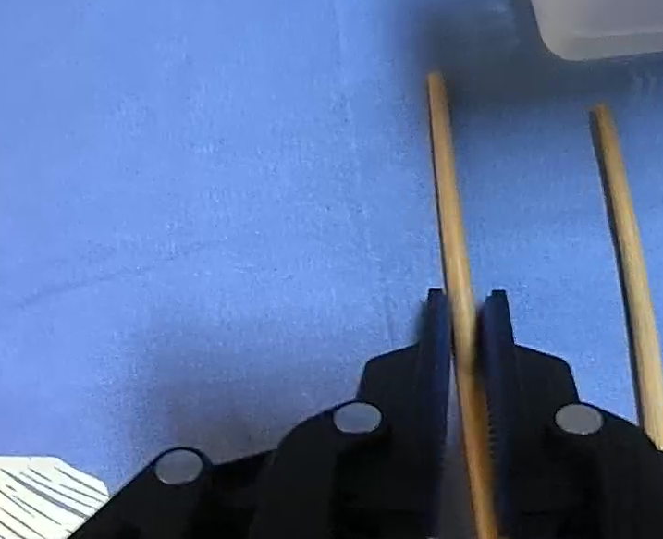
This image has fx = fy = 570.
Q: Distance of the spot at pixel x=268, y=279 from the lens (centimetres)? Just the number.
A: 14.2
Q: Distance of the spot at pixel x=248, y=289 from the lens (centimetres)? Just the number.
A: 14.2
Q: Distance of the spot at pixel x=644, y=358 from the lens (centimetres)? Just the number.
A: 12.0
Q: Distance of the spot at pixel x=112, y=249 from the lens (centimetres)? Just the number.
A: 15.1
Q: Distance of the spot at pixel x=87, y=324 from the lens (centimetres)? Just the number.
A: 15.0
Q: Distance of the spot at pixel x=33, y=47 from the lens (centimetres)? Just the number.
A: 17.1
